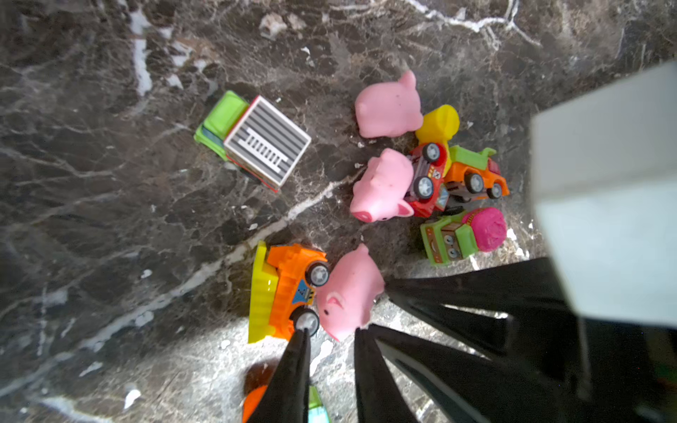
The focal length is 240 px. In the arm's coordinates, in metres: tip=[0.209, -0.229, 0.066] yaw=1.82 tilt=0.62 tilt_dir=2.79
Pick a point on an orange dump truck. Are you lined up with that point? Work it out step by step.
Orange dump truck: pixel (281, 289)
Going straight down, the gripper lands at: (315, 317)
Gap right in the image ≈ -0.016 m
Gap up in the image ≈ 0.013 m
Image right, in the arm's axes = (cos(yaw), sin(yaw)) = (cos(1.82), sin(1.82)) = (-0.247, 0.969)
Image up, in the arm's axes = (-sin(yaw), cos(yaw)) = (-0.969, -0.247)
Move = gap right * image right + gap up * image up = -0.016 * (-0.247, 0.969) + 0.013 * (-0.969, -0.247) = (-0.009, -0.019) m
Target = tip + move = (0.209, -0.229) + (-0.009, -0.019) = (0.200, -0.248) m
Length of the move = sqrt((-0.009)^2 + (-0.019)^2) = 0.021 m
Lined up (within 0.02 m)? 0.021 >= 0.02, so no
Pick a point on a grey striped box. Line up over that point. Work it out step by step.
Grey striped box: pixel (257, 139)
Going straight down, the gripper lands at: (315, 317)
Gap right in the image ≈ -0.029 m
Gap up in the image ≈ 0.077 m
Image right, in the arm's axes = (cos(yaw), sin(yaw)) = (cos(1.82), sin(1.82)) = (-0.247, 0.969)
Image up, in the arm's axes = (-sin(yaw), cos(yaw)) = (-0.969, -0.247)
Move = gap right * image right + gap up * image up = -0.029 * (-0.247, 0.969) + 0.077 * (-0.969, -0.247) = (-0.067, -0.047) m
Target = tip + move = (0.209, -0.229) + (-0.067, -0.047) = (0.142, -0.276) m
Length of the move = sqrt((-0.067)^2 + (-0.047)^2) = 0.082 m
Already lined up (within 0.02 m)? 0.082 >= 0.02, so no
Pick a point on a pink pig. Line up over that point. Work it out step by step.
Pink pig: pixel (348, 293)
Going straight down, the gripper lands at: (315, 317)
Gap right in the image ≈ 0.020 m
Gap up in the image ≈ 0.006 m
Image right, in the arm's axes = (cos(yaw), sin(yaw)) = (cos(1.82), sin(1.82)) = (-0.247, 0.969)
Image up, in the arm's axes = (-sin(yaw), cos(yaw)) = (-0.969, -0.247)
Move = gap right * image right + gap up * image up = 0.020 * (-0.247, 0.969) + 0.006 * (-0.969, -0.247) = (-0.011, 0.018) m
Target = tip + move = (0.209, -0.229) + (-0.011, 0.018) = (0.198, -0.211) m
Length of the move = sqrt((-0.011)^2 + 0.018^2) = 0.021 m
Already lined up (within 0.02 m)? 0.021 >= 0.02, so no
